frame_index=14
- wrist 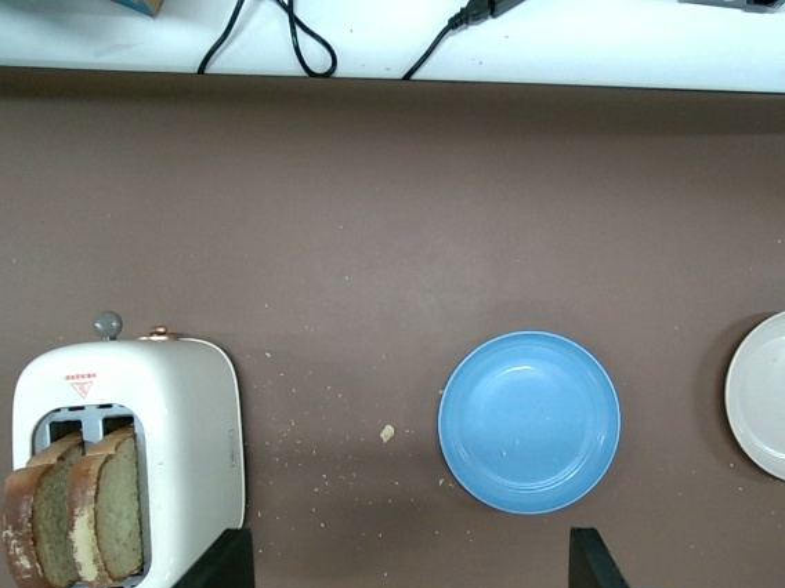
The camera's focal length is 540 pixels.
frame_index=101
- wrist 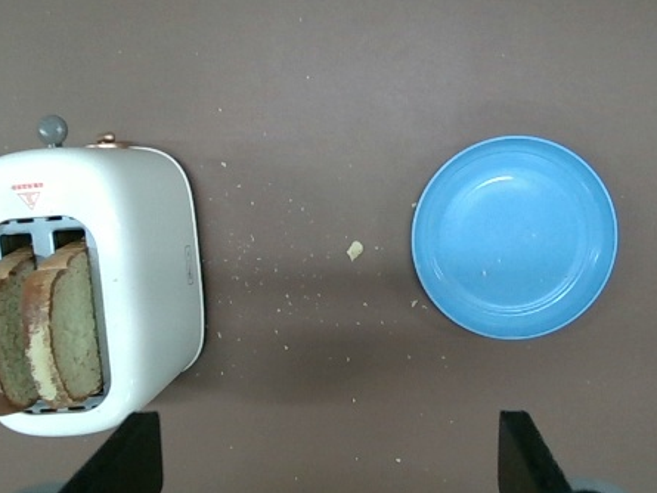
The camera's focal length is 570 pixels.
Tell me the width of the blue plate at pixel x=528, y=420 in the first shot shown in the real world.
About 19.9cm.
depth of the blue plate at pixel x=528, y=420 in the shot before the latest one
Its depth is about 59.5cm.
